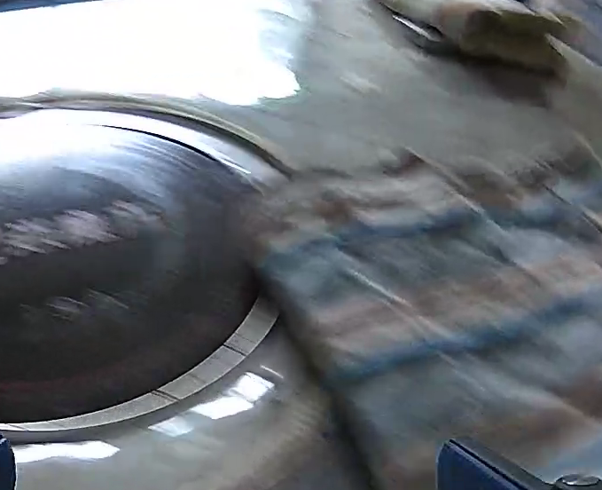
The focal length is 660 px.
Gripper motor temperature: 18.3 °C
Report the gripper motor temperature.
The gripper motor temperature is 18.3 °C.
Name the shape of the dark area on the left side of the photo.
It is round, with part of it cut off by the photo's left edge.
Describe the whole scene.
A pale, shiny surface holds a dark disc with a light rim on the left and a piece of fabric on the right. A tan item sits near the top right, and blue gripper parts show at the bottom corners. The picture is blurred by motion, and bright light reflects off the surface.
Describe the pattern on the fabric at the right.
It has stripes in blue, grey and brownish tones.
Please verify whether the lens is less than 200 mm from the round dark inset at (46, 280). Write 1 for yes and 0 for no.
0
